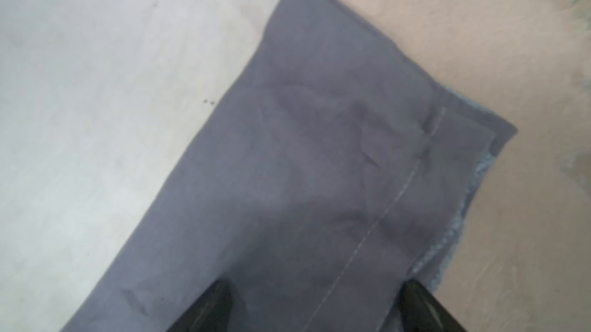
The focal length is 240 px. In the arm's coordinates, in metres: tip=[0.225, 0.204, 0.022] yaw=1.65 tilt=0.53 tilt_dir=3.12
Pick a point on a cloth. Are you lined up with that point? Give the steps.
Cloth: at (314, 198)
Where the gripper would land: (316, 290)
Offset right in the picture ~ -0.002 m
Offset up in the picture ~ 0.036 m
Picture right, in the arm's axes = (cos(yaw), sin(yaw)) = (cos(1.65), sin(1.65)) = (-0.079, 0.997)
Picture up, in the arm's axes = (-sin(yaw), cos(yaw)) = (-0.997, -0.079)
Move = offset right * picture right + offset up * picture up = -0.002 * (-0.079, 0.997) + 0.036 * (-0.997, -0.079) = (-0.036, -0.005) m
Goal = tip + move = (0.225, 0.204) + (-0.036, -0.005) = (0.189, 0.199) m
Length of the move = sqrt((-0.036)**2 + (-0.005)**2) = 0.036 m
Lined up (within 0.02 m)? 0.036 >= 0.02, so no
